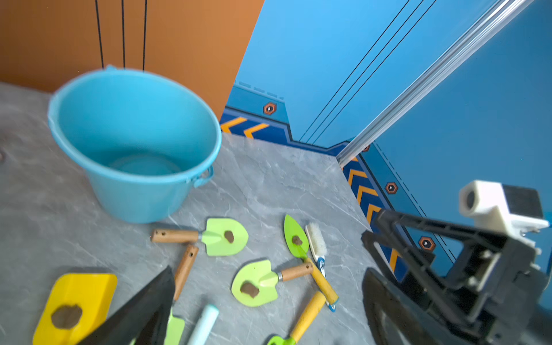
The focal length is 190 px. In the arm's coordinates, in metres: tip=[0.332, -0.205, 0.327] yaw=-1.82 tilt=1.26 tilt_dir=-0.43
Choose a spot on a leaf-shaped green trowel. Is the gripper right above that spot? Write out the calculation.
Leaf-shaped green trowel: pixel (291, 229)
Spot straight below the gripper: (168, 334)
Gap right in the image ≈ 0.235 m
Gap up in the image ≈ 0.211 m
Image right, in the arm's axes = (cos(yaw), sin(yaw)) = (cos(-1.82), sin(-1.82)) = (-0.247, -0.969)
Image up, in the arm's axes = (-sin(yaw), cos(yaw)) = (0.969, -0.247)
Move = gap right × image right + gap up × image up = 0.235 × (-0.247, -0.969) + 0.211 × (0.969, -0.247) = (0.146, -0.280) m
New position = tip + move = (0.332, -0.205) + (0.146, -0.280) = (0.478, -0.485) m
Length of the move = √(0.146² + (-0.280)²) = 0.316 m
Lined up (within 0.02 m)? 0.316 ≥ 0.02, so no
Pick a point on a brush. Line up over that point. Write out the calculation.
Brush: pixel (317, 242)
Spot straight below the gripper: (168, 334)
Gap right in the image ≈ 0.298 m
Gap up in the image ≈ 0.183 m
Image right, in the arm's axes = (cos(yaw), sin(yaw)) = (cos(-1.82), sin(-1.82)) = (-0.247, -0.969)
Image up, in the arm's axes = (-sin(yaw), cos(yaw)) = (0.969, -0.247)
Move = gap right × image right + gap up × image up = 0.298 × (-0.247, -0.969) + 0.183 × (0.969, -0.247) = (0.104, -0.334) m
New position = tip + move = (0.332, -0.205) + (0.104, -0.334) = (0.436, -0.539) m
Length of the move = √(0.104² + (-0.334)²) = 0.350 m
Already lined up (within 0.02 m)? 0.350 ≥ 0.02, so no
